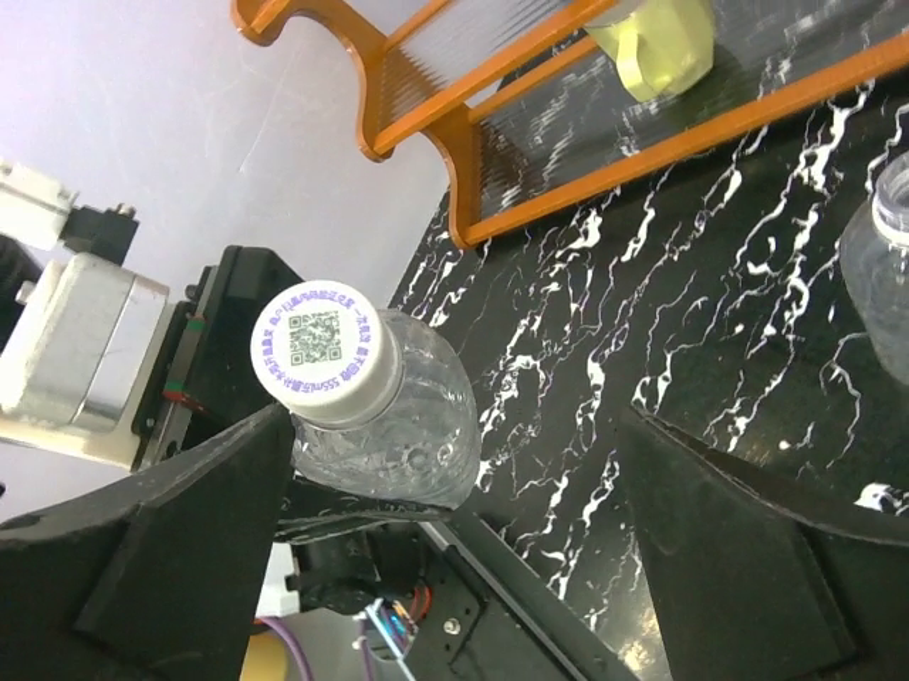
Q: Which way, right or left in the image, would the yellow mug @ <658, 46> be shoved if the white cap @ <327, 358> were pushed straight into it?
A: right
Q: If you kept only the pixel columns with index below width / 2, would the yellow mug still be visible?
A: no
